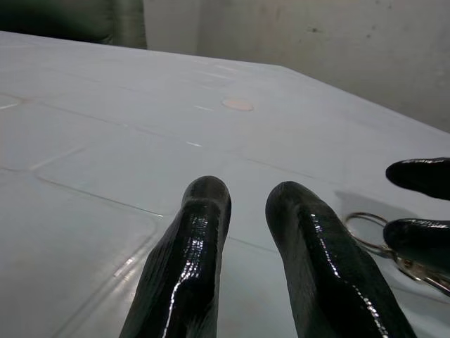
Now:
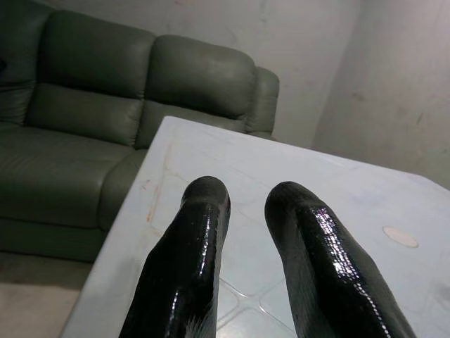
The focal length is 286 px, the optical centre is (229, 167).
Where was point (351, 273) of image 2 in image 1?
on the gripper
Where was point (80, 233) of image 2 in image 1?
out of view
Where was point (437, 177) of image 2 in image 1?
[297, 67]
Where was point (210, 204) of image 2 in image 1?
on the gripper
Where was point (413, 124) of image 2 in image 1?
[274, 20]
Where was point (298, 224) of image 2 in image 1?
on the gripper
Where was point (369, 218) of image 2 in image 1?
[211, 95]
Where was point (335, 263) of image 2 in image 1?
on the gripper
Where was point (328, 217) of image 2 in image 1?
on the gripper
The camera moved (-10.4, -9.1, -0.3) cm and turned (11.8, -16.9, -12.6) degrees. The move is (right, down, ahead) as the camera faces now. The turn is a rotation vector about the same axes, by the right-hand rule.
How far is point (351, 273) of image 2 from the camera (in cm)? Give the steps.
Same point in image 1: it moves with the camera, so can't triangulate
Depth: about 5.9 cm
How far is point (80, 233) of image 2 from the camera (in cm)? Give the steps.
Same point in image 1: out of view, so can't triangulate
Depth: about 90.9 cm
